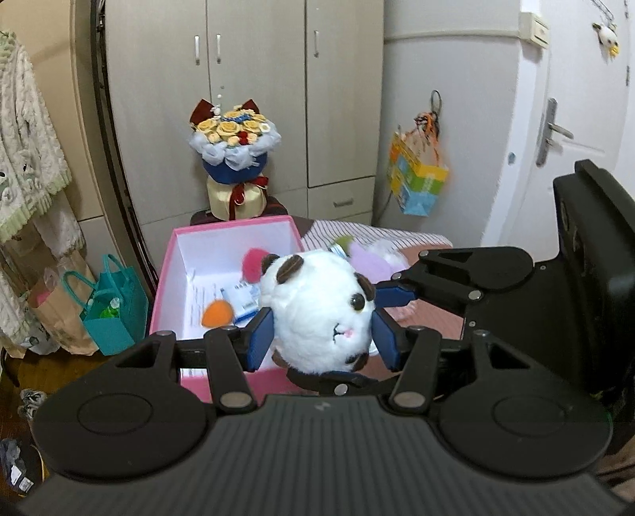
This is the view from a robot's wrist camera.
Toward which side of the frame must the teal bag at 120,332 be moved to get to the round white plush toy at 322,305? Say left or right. right
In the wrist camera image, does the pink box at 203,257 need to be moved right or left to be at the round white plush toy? right
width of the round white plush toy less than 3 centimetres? no
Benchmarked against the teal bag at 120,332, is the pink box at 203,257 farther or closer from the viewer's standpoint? closer
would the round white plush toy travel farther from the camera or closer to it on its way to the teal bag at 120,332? farther
